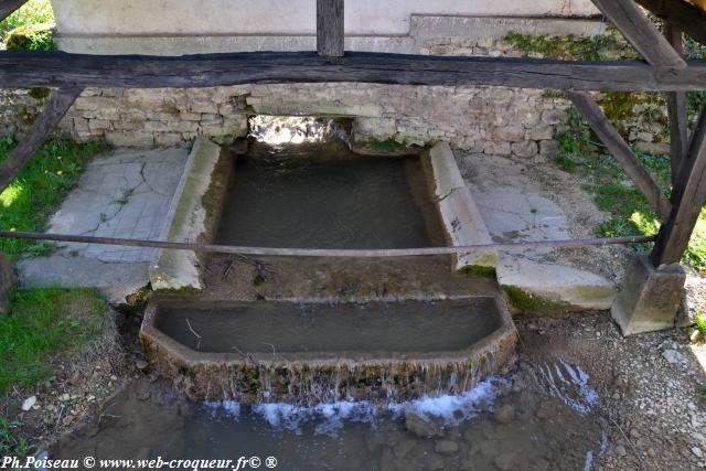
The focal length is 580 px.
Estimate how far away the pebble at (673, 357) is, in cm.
414.5
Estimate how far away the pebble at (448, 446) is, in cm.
366.0
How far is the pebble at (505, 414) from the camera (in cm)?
385.7
